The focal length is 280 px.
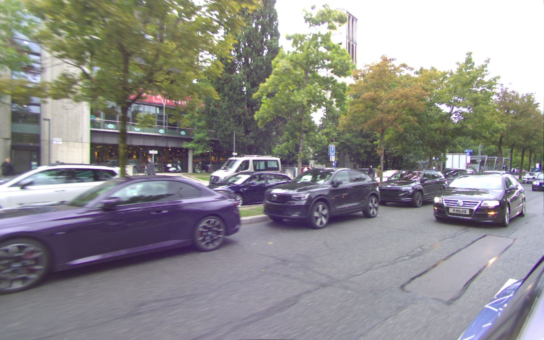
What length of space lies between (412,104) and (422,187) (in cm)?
461

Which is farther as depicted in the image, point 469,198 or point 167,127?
point 167,127

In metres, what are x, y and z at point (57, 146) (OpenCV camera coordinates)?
(-18.73, -1.77, 25.04)

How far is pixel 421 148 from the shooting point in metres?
18.8

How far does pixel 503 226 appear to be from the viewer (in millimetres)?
7401

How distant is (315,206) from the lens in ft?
23.7

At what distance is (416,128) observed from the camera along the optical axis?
18770 millimetres

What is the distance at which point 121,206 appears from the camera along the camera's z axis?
4.36m

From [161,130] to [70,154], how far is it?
363 inches

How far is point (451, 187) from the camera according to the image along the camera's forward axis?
27.5 ft

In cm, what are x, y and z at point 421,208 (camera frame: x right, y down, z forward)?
(596, 155, 1092)

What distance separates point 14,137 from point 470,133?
40.1 m

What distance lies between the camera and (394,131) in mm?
17719

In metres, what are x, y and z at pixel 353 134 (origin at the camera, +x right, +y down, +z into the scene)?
(15.33, -5.68, 50.91)

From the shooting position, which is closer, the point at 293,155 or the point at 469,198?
the point at 469,198

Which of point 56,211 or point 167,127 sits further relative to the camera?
point 167,127

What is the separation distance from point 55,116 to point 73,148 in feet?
9.80

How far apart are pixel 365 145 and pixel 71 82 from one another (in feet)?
167

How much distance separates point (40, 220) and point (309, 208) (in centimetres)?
532

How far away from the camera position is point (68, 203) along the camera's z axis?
4.46 m

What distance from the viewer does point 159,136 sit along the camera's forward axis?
32151mm

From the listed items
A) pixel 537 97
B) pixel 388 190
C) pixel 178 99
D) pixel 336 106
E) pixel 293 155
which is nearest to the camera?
pixel 178 99

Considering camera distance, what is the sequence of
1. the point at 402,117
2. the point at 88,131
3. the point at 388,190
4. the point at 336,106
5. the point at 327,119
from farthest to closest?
the point at 327,119
the point at 88,131
the point at 402,117
the point at 388,190
the point at 336,106
